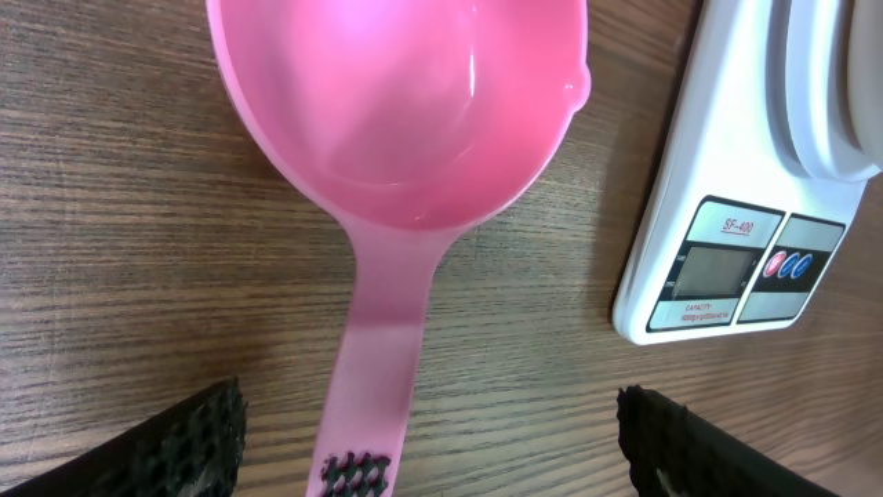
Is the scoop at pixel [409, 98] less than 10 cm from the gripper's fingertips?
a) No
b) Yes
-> b)
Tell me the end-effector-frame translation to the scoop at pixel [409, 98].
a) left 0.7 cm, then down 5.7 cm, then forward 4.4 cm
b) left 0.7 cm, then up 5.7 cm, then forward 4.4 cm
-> b)
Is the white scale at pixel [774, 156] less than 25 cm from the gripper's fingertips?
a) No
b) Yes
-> b)
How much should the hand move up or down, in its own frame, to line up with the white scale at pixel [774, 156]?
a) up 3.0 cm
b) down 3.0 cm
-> a)
